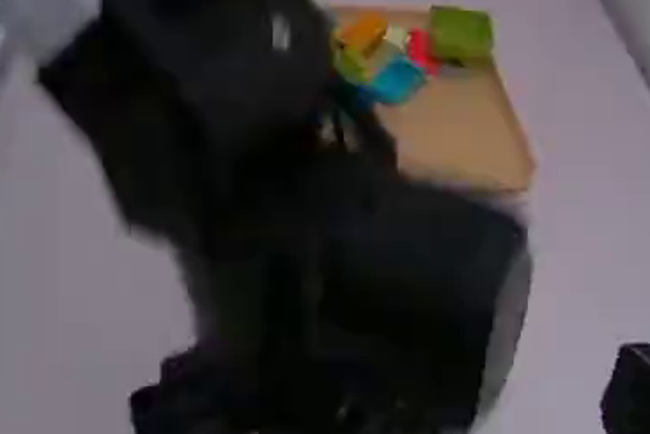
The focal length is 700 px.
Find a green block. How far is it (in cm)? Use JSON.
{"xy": [459, 31], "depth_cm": 72.0}
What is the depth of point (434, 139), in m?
0.654
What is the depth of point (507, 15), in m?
0.829
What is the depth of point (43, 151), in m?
0.610
